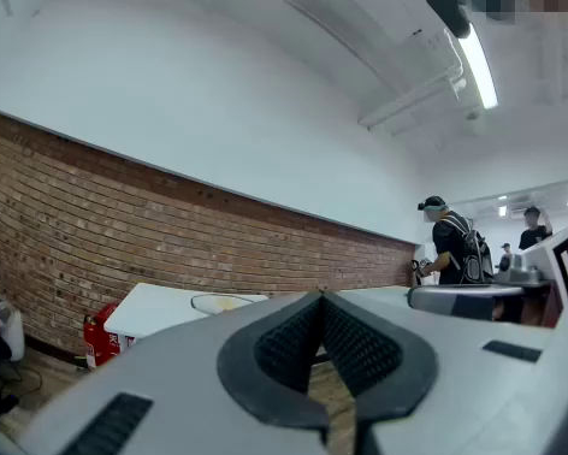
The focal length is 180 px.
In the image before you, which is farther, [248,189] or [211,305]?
[248,189]

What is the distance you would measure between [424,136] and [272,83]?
9.099 ft

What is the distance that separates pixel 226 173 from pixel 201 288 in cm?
82.4

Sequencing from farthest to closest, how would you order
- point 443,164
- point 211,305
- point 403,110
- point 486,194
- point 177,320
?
1. point 443,164
2. point 486,194
3. point 403,110
4. point 211,305
5. point 177,320

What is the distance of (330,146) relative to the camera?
1746mm

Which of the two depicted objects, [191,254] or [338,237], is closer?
[191,254]

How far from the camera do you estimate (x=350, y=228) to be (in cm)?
200.3

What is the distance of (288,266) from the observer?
5.267 ft

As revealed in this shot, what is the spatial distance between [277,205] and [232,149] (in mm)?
548

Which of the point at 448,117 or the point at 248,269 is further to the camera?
the point at 448,117

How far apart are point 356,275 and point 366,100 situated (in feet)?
7.859

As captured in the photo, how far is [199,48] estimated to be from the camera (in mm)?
1110

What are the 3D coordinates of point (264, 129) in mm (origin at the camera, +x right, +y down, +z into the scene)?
(-188, -810, 1402)

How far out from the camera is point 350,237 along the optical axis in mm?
1993

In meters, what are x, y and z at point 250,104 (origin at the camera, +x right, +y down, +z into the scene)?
(-0.317, -1.029, 1.351)

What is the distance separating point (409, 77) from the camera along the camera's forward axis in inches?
59.58

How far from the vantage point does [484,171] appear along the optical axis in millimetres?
1941

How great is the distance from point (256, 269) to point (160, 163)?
1.018 m

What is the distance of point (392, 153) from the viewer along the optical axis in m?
2.392

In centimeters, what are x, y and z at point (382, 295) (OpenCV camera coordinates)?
(100.9, 75.6, 173.0)

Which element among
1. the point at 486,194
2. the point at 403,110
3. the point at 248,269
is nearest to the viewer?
the point at 248,269

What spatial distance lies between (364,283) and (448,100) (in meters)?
2.861

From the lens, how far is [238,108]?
1.303m
